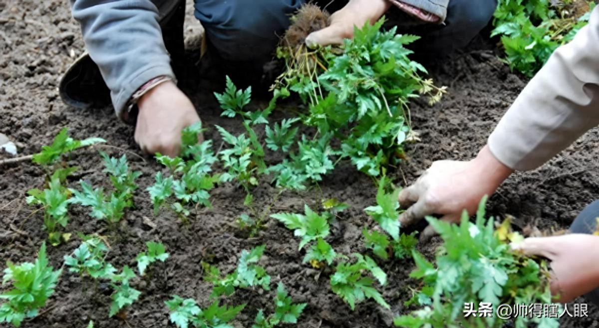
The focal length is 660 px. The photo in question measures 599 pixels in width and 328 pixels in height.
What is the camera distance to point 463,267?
1.44 m

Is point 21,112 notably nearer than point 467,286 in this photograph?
No

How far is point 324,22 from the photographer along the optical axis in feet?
8.71

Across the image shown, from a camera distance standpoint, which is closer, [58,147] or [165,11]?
[58,147]

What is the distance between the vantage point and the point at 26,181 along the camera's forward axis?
95.9 inches

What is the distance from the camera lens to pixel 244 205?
2.35 metres

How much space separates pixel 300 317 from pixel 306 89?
879mm

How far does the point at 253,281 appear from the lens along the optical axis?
2.01 meters

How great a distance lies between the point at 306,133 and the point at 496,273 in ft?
4.19

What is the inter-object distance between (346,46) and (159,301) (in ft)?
3.65

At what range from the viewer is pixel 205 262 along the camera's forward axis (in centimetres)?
214

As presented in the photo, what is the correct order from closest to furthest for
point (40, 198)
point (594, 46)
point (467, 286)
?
point (467, 286) < point (594, 46) < point (40, 198)

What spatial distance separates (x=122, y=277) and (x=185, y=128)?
66 cm

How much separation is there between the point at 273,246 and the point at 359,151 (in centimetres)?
47

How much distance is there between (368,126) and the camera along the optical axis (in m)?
2.37

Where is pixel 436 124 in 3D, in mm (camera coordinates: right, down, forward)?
(552, -161, 2654)

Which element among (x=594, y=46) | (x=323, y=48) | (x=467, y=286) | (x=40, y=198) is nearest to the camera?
(x=467, y=286)

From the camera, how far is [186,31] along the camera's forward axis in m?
3.32

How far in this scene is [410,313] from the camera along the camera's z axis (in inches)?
79.0

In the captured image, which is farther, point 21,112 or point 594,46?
point 21,112

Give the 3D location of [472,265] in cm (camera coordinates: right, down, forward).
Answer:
(38, 23, 146)

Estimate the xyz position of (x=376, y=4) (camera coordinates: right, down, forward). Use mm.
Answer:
(313, -653, 2680)

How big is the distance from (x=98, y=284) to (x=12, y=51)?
1554 millimetres
